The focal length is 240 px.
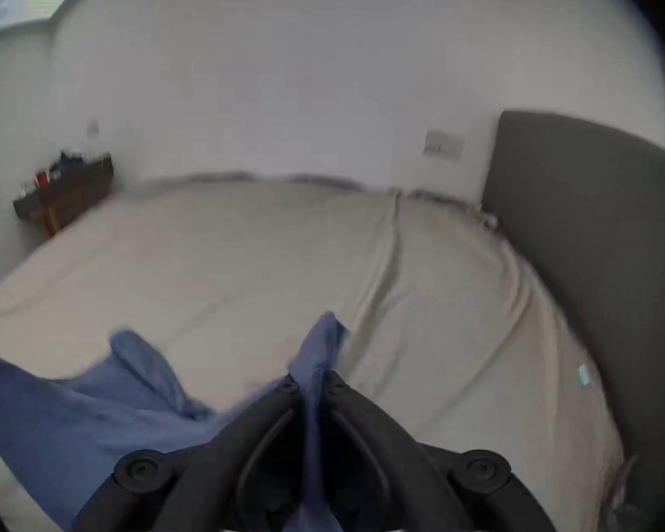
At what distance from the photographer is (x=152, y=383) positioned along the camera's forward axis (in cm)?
24.2

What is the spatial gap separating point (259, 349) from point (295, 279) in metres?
0.179

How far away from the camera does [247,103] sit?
89.5cm

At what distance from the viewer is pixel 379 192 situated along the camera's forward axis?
109.3cm

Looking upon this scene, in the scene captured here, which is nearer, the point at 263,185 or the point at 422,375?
the point at 422,375

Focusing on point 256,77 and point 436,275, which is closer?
point 436,275

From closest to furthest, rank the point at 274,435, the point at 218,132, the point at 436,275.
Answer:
the point at 274,435 → the point at 436,275 → the point at 218,132

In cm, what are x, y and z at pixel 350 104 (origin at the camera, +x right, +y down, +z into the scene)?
(9.1, -69.6, 88.0)

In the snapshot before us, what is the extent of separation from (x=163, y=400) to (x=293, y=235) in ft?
1.635

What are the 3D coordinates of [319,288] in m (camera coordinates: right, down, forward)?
(-0.026, 0.043, 0.464)

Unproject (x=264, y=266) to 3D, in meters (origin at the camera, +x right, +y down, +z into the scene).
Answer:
(-0.149, 0.001, 0.507)

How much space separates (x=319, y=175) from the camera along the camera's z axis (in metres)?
1.081

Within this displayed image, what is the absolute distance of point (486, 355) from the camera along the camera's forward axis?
34.4 cm

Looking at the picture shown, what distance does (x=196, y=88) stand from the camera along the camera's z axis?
83.7 centimetres

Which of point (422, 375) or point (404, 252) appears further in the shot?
point (404, 252)

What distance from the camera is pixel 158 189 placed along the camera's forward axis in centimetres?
99.1

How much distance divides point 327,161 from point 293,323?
2.882 feet

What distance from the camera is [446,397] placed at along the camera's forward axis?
0.941 ft

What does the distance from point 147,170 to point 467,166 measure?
1.780 m

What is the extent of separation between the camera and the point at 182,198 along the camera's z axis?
33.84 inches

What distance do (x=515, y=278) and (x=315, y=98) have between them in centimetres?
100.9

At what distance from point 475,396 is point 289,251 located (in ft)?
1.586

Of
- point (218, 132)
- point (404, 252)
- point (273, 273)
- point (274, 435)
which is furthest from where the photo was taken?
point (218, 132)
